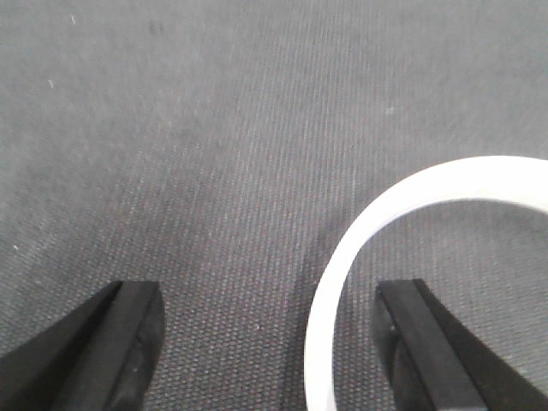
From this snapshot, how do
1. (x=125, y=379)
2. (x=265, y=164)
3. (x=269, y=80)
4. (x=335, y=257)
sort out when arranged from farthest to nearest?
(x=269, y=80), (x=265, y=164), (x=335, y=257), (x=125, y=379)

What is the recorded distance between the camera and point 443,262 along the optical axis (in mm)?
181

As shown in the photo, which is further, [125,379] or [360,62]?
[360,62]

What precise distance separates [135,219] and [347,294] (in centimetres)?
9.4

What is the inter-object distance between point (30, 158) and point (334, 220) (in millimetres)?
140

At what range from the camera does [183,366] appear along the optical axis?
0.156 metres

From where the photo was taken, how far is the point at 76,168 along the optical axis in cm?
19.3

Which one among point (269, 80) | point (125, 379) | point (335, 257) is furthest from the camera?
point (269, 80)

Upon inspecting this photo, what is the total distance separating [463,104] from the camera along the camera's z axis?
0.225m

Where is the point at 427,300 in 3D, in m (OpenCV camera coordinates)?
(0.037, 0.026, 0.096)

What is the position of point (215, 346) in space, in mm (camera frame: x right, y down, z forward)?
(-19, 61, 160)

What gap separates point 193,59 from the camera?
22.8 centimetres

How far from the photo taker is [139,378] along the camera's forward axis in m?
0.085

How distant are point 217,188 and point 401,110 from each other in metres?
0.105

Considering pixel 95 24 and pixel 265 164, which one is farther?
pixel 95 24

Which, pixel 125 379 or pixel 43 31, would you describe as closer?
pixel 125 379

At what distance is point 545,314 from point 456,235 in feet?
0.149

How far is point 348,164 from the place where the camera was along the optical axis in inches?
7.93

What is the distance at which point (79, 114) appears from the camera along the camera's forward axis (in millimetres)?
207

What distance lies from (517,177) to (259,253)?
11.4 cm

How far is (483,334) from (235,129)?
138mm

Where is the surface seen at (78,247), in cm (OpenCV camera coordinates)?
(-7.7, 2.5, 17.5)

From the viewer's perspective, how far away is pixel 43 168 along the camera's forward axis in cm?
19.2
